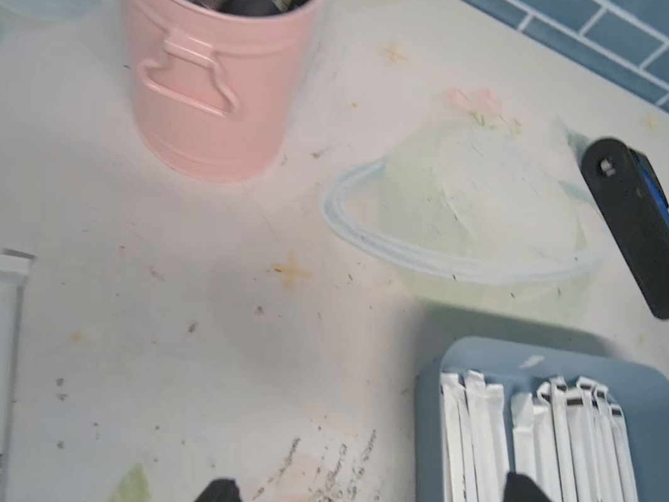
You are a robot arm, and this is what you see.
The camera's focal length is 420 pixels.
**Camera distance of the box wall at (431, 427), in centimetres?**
23.6

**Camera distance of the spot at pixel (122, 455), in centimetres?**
20.8

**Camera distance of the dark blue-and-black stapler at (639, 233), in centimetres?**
35.0

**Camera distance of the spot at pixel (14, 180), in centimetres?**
23.9

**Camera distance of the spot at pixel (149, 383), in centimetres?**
22.2

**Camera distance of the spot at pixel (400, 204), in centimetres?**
30.7

